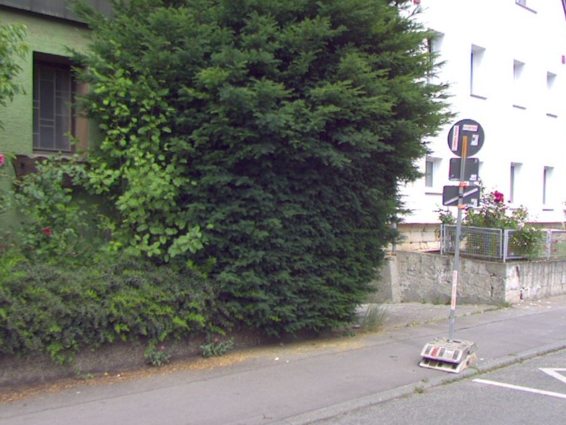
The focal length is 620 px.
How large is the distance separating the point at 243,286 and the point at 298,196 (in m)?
1.13

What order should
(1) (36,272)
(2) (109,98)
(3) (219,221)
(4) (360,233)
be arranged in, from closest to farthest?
(1) (36,272) < (2) (109,98) < (3) (219,221) < (4) (360,233)

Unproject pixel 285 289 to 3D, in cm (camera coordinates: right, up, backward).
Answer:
(2, -84, -700)

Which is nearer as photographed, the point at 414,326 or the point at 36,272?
the point at 36,272

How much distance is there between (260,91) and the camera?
615 centimetres

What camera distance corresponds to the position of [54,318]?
5332mm

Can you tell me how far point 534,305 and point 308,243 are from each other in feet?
21.1

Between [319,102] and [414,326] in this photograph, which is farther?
[414,326]

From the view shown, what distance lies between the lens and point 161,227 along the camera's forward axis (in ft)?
21.3

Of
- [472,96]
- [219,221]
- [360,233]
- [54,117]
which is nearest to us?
[219,221]

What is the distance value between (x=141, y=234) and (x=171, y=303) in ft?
2.53

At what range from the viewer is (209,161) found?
21.3 feet

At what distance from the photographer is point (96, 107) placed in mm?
6287

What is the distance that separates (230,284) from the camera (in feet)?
21.8

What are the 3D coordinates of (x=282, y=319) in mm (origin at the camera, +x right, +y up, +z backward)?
(-20, -1222, -7301)

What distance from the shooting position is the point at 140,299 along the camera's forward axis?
19.4ft

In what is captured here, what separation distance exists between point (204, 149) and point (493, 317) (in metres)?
5.92

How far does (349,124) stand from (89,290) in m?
3.18

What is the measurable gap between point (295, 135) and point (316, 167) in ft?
1.89

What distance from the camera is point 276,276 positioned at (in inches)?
272

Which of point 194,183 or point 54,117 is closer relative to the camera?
point 194,183

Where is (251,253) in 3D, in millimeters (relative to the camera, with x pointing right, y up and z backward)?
(-341, -422, -6619)

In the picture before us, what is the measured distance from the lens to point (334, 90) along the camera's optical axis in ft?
20.7
